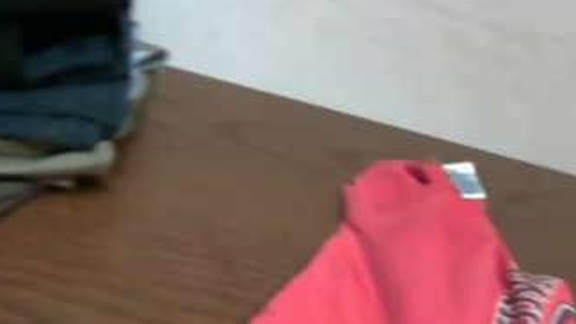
Question: How far is point x=255, y=182 from me, looking through this camera in centimeters?
Answer: The depth is 46 cm.

Question: How far is point x=86, y=31 from me, looking through this camera in centimeters?
Answer: The depth is 39 cm.

Question: How far is point x=50, y=170 from me, looking through this camera in centimeters?
Answer: The depth is 35 cm.

Question: How far is point x=406, y=116 from me, looking through this camera in centimeters?
Answer: The depth is 64 cm.

Question: How far is point x=569, y=27 from me, looking through this camera in centimeters?
Answer: The depth is 60 cm.

Question: How far is point x=169, y=40 from me, looking through this camera in centimeters?
Answer: The depth is 59 cm.

Question: Could you estimate how far point x=402, y=166 is from the camera in centimeters?
Answer: Estimated at 50 cm.

